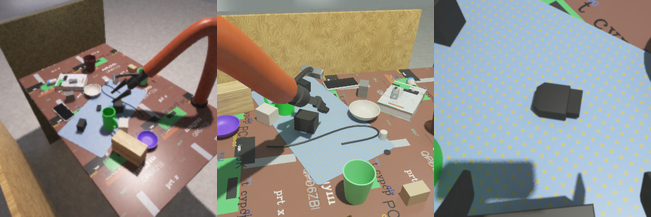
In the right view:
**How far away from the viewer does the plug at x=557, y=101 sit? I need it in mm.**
196 mm

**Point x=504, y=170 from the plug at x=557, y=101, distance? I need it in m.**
0.067 m

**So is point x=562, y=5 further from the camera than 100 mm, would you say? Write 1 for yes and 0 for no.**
1

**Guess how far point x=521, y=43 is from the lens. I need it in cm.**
24.3 cm

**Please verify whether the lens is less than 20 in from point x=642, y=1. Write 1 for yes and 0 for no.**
1

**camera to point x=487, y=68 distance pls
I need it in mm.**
233 mm

